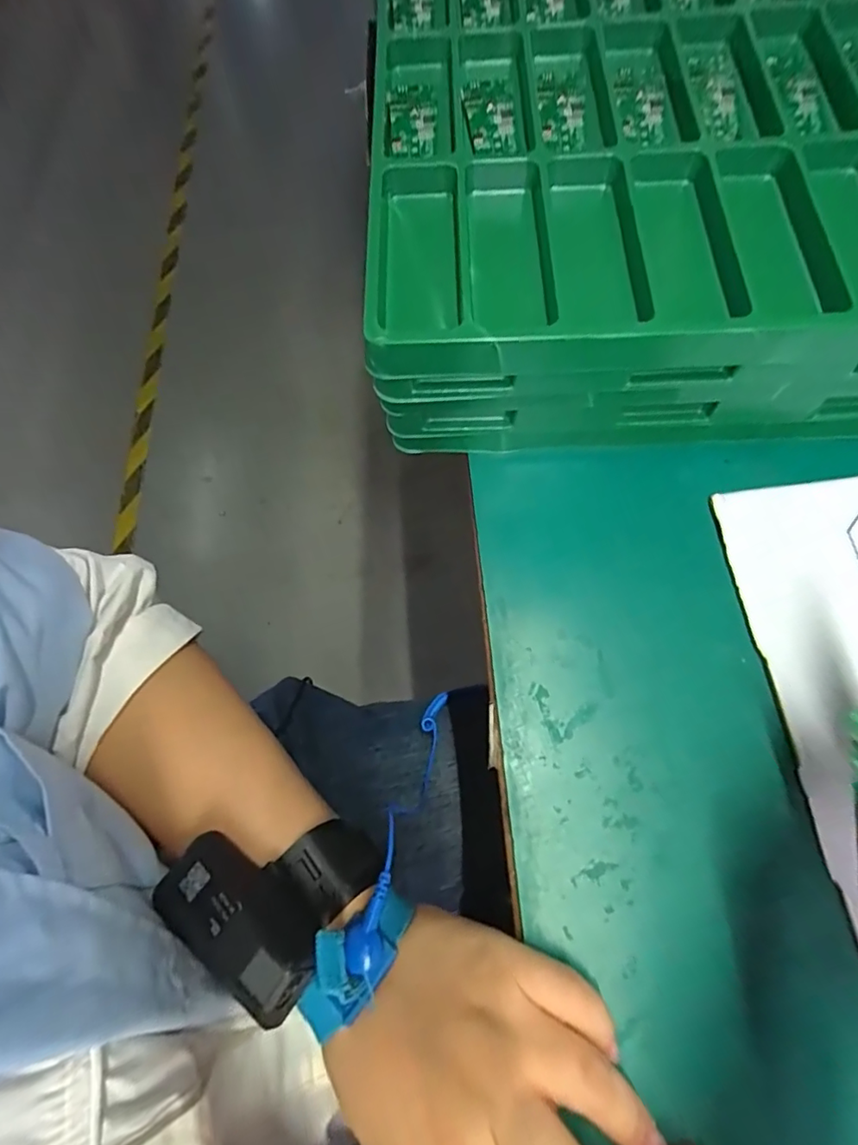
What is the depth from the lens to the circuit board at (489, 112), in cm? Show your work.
Opposite edges: (489, 79), (489, 156)
Physical size across the line of sight: about 4.4 cm
Apparent size = 156 - 79 = 77 px
Focal length: about 530 px
Depth = focal length * physical size / apparent size = 530 * 4.4 / 77 = 30.3 cm
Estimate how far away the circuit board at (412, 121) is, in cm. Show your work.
Opposite edges: (412, 84), (412, 158)
Physical size across the line of sight: about 4.1 cm
Apparent size = 158 - 84 = 74 px
Depth = focal length * physical size / apparent size = 530 * 4.1 / 74 = 29.4 cm
